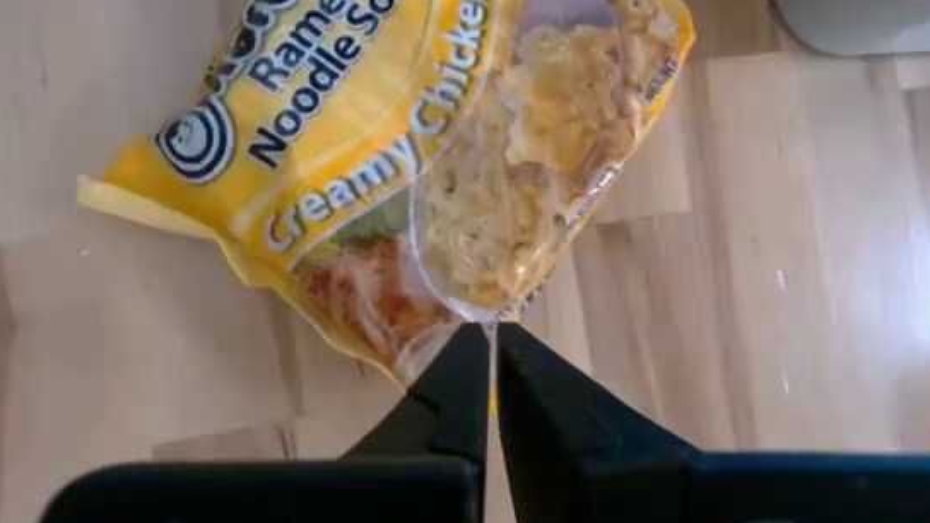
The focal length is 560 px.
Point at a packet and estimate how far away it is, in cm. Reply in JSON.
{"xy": [423, 115], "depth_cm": 13.5}
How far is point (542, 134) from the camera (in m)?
0.136
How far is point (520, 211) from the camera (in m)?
0.133
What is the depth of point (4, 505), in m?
0.150
